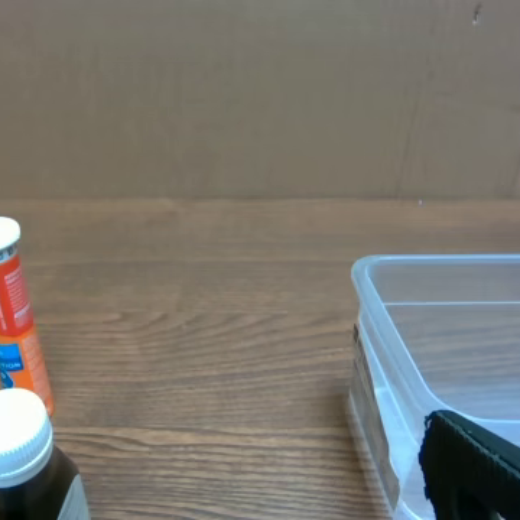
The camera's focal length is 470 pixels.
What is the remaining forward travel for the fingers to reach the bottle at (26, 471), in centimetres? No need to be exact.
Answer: ~4 centimetres
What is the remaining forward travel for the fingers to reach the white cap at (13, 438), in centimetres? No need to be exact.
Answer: ~5 centimetres
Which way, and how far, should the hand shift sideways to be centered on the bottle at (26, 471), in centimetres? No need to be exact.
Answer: Left by 6 centimetres
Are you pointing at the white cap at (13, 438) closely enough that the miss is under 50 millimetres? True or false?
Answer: False
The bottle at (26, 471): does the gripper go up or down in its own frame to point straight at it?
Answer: Down
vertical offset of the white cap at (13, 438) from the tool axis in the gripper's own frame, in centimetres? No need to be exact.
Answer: Down by 5 centimetres
